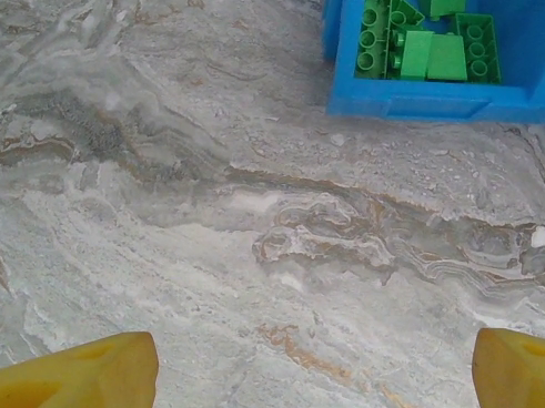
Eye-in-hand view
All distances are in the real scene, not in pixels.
<question>Length of the straight line joining the spot at pixel [318, 234] and the spot at pixel [339, 164]?</question>
<answer>5.7 centimetres.</answer>
<question>Where along the depth axis is the spot at pixel [410, 63], counting from the camera?</question>
<answer>30.7 centimetres.</answer>
<question>What depth would a depth sensor at the camera report for the spot at pixel [318, 234]?</question>
<answer>32.4 centimetres.</answer>
<question>The spot at pixel [308, 407] and the spot at pixel [269, 39]: which of them is farther from the lens?</question>
<answer>The spot at pixel [269, 39].</answer>
<question>How far into the scene is the spot at pixel [339, 164], counting from the camera?</question>
<answer>33.6 centimetres.</answer>
